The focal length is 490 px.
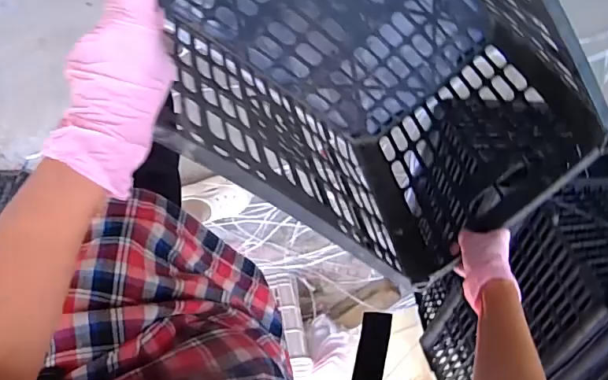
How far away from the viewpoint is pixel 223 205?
1.168 meters

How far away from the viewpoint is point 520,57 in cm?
62.5

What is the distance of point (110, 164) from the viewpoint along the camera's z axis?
293mm

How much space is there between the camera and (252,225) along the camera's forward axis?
1307 mm

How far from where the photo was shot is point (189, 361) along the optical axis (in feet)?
1.351

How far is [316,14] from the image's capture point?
62.4 centimetres

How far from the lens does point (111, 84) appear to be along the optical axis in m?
0.293

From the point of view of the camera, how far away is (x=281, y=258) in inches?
56.66

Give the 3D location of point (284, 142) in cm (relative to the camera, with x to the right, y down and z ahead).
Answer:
(-2.3, -5.5, 56.4)

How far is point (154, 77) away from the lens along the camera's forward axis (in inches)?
12.03
